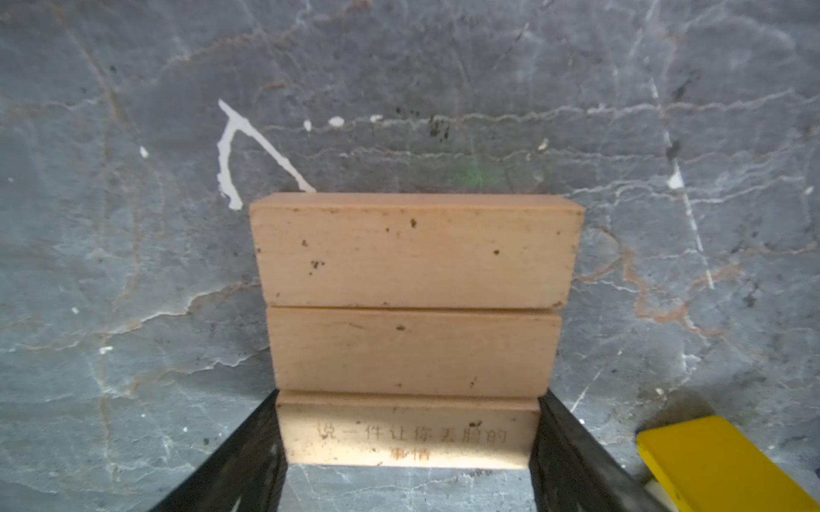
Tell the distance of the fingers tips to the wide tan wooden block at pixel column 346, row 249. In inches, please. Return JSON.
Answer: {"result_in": 2.3}
